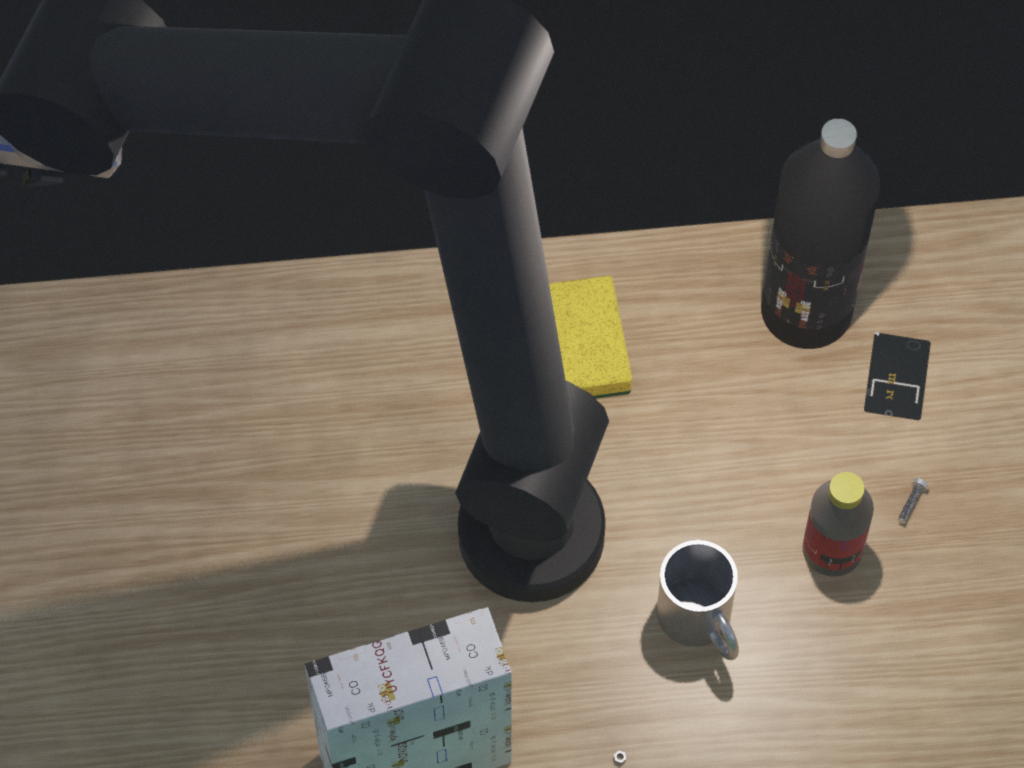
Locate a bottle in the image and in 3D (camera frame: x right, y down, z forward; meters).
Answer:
[838,525], at (0.288, 0.125, 2.588)

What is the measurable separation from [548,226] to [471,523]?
1.087m

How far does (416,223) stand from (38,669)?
1197 mm

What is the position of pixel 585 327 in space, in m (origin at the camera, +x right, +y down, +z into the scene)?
(0.069, -0.053, 2.759)

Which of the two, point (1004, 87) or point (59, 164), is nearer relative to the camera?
point (59, 164)

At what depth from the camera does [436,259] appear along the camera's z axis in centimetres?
282.7

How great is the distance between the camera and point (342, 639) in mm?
2645

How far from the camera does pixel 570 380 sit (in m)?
2.733

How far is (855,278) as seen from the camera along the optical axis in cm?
269.3

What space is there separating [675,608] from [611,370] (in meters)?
0.266

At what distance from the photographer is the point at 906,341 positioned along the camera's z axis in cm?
278.5

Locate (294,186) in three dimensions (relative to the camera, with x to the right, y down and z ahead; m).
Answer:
(-0.275, -0.250, 3.720)

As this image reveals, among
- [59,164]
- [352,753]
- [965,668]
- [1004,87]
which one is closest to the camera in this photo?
[59,164]

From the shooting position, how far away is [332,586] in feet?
8.755

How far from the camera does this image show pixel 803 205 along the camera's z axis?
2.575m

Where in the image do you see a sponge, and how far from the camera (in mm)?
[591,336], 2754 mm

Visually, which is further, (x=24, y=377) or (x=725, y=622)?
(x=24, y=377)

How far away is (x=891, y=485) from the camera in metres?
2.716

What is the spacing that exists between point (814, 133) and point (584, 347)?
109.5 centimetres
